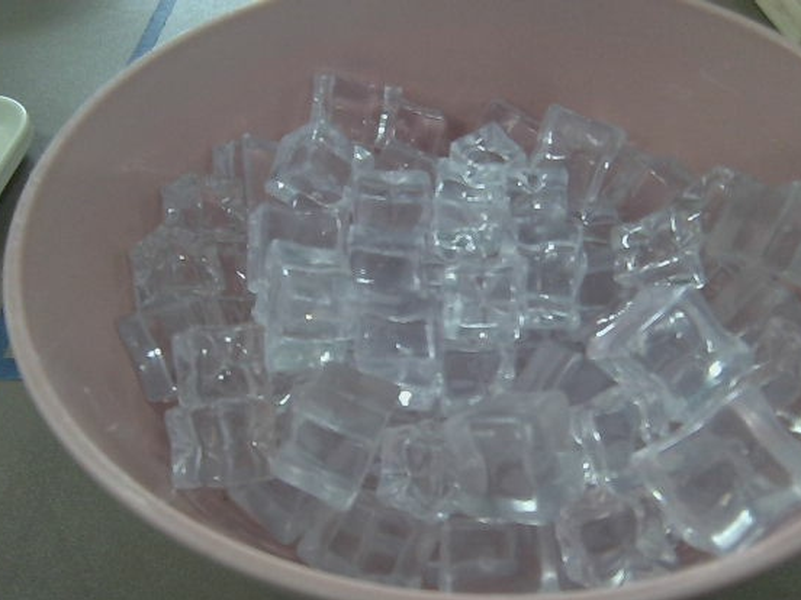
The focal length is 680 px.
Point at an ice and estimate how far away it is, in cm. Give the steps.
Location: (334, 434)
Edge pixels: (292, 415), (375, 451)
Size in the image = sqrt((375 - 292)**2 + (451 - 415)**2) = 90 px
Actual size ~ 2.1 cm
Distance from the camera = focal length * actual size / size in the image = 680 * 2.1 / 90 = 15.9 cm
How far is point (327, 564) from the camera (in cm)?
14.2
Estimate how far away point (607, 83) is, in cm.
21.3
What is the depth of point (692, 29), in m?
0.193
